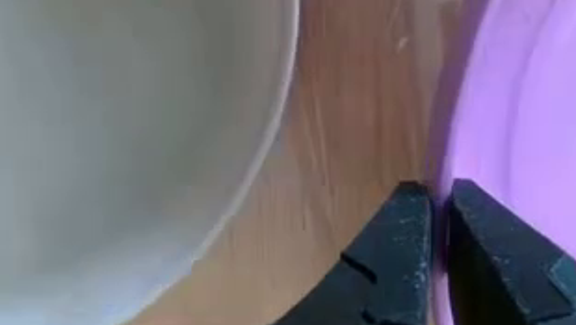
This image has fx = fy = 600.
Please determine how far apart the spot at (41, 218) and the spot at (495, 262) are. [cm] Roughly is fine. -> It's about 12cm.
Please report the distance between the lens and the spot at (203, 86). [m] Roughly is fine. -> 0.15m or so.
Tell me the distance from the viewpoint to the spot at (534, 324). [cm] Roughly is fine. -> Around 6cm.
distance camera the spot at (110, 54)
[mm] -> It's about 149mm away.
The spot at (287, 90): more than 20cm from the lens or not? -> no
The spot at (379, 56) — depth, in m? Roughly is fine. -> It's 0.15m away.
